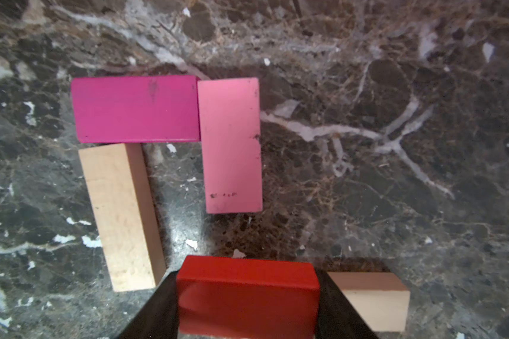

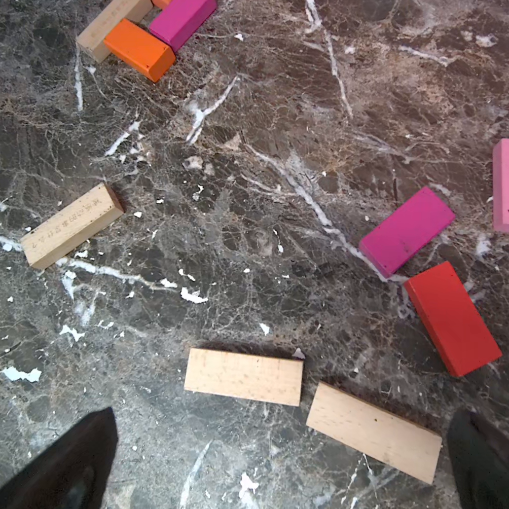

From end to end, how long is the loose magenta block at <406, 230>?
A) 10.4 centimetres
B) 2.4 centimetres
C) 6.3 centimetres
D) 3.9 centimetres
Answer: C) 6.3 centimetres
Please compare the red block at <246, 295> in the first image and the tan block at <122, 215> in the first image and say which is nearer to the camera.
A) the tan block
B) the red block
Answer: B) the red block
